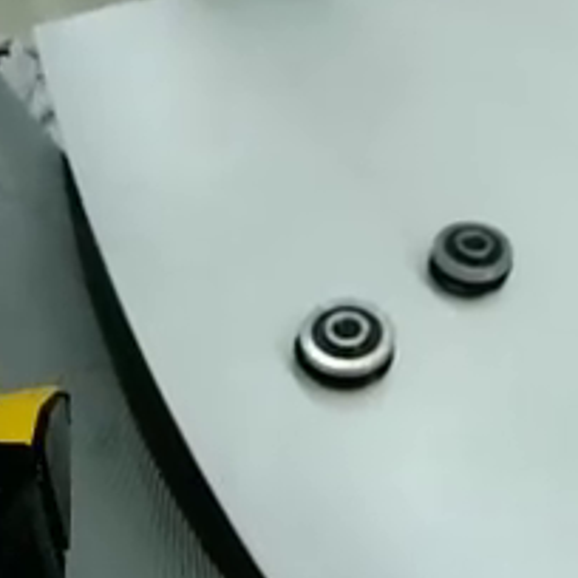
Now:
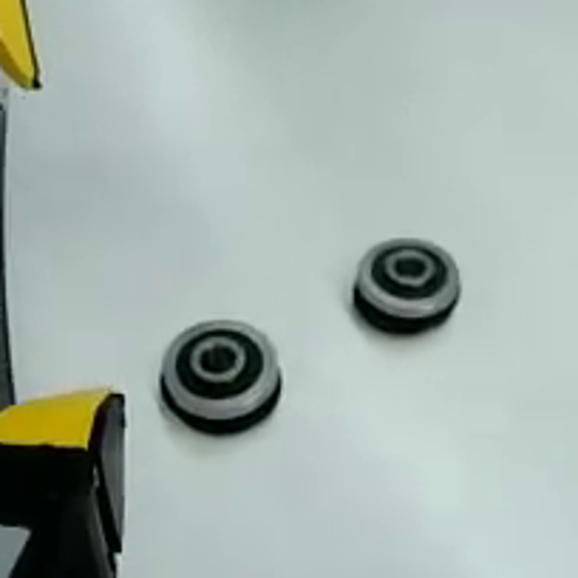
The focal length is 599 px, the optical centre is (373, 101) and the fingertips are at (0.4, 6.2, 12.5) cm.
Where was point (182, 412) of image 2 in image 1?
[319, 373]
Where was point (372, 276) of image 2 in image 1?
[446, 251]
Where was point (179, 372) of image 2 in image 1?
[316, 340]
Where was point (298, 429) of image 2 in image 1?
[409, 378]
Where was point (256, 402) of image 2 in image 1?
[378, 362]
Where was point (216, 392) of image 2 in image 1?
[348, 354]
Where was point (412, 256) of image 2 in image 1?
[474, 234]
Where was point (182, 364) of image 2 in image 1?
[317, 334]
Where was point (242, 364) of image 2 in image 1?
[366, 331]
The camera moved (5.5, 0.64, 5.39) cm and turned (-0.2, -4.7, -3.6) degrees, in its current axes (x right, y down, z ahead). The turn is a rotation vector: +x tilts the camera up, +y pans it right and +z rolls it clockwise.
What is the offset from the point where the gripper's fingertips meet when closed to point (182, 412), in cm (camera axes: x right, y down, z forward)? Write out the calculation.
Match in image 1: (319, 373)
Lens distortion: too large to triangulate
Estimated depth ≈ 17.9 cm
Right of the camera ≈ -6.6 cm
Down from the camera ≈ 10.7 cm
Offset = (right, down, depth) - fingertips = (-6.6, 10.7, 17.9) - (0.4, 6.2, 12.5) = (-7.0, 4.5, 5.4) cm
Between the fingers? no
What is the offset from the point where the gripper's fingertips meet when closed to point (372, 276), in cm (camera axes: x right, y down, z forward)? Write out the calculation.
Match in image 1: (446, 251)
Lens distortion: small
With the camera's turn undone = (446, 251) rotated by (0.2, 4.7, 3.6) degrees = (487, 257)
Disparity in x = 487 - 372 = 115 px
Pixels from centre = 487 - 373 = 114 px
Depth = (focal length × move right - pixels from centre × move ahead) / disparity = (599 × 5.5 - 114 × 5.39) / 115 = (3294.5 - 614.46) / 115 = 2680.04 / 115 = 23.3 cm
Right of the camera ≈ -0.1 cm
Down from the camera ≈ 7.0 cm
Offset = (right, down, depth) - fingertips = (-0.1, 7.0, 23.3) - (0.4, 6.2, 12.5) = (-0.5, 0.8, 10.8) cm
Between the fingers? no
